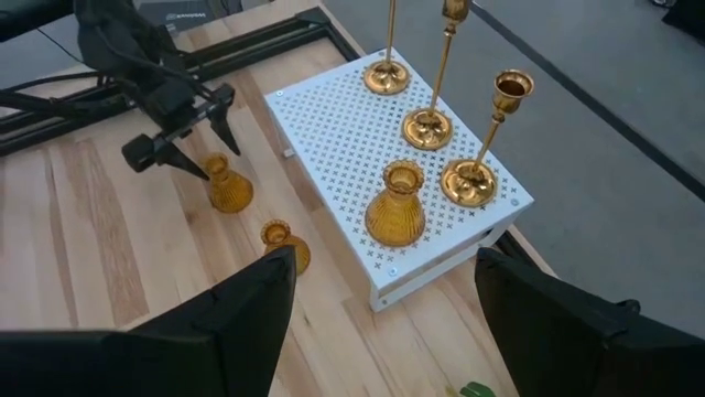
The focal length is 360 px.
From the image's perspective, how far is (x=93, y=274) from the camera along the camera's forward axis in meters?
0.525

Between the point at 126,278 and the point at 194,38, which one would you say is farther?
the point at 194,38

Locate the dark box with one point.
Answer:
(181,13)

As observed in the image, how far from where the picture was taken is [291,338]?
47.9 cm

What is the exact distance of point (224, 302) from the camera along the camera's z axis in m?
0.070

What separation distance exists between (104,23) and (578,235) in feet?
5.458

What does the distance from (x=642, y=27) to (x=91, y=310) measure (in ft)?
9.538

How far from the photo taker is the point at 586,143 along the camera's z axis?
1.701m

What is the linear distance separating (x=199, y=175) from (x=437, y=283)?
0.380m

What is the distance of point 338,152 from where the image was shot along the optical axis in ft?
1.510

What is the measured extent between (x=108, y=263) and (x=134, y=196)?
0.377ft

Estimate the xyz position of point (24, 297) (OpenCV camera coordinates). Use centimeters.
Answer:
(-47.2, 13.9, 50.9)

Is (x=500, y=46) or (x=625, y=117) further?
(x=500, y=46)

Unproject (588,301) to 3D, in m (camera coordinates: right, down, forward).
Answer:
(0.046, 0.020, 0.070)

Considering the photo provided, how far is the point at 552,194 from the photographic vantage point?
1568mm

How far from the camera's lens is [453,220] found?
1.348 ft

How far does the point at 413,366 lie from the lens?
46.1 cm

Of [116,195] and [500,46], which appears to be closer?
[116,195]
